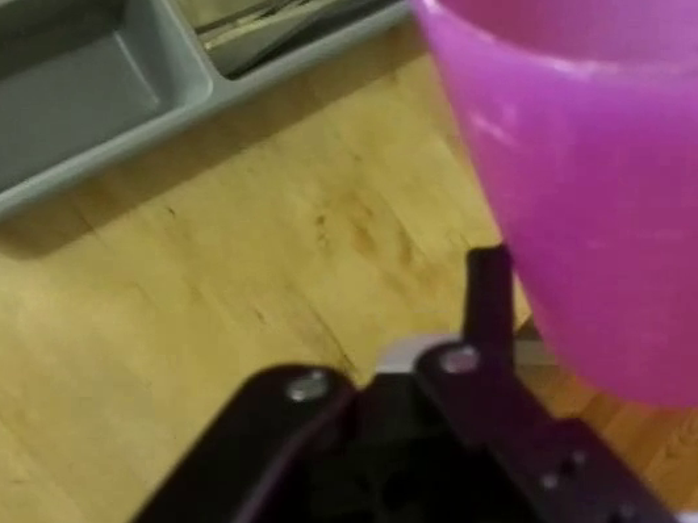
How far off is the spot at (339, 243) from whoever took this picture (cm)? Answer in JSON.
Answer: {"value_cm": 46.6}
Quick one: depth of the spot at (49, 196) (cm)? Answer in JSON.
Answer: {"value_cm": 37.1}
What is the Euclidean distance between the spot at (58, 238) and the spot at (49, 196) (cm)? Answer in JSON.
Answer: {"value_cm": 4.4}
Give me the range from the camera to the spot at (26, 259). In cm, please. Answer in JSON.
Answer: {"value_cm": 40.7}
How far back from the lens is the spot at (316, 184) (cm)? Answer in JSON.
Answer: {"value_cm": 46.2}
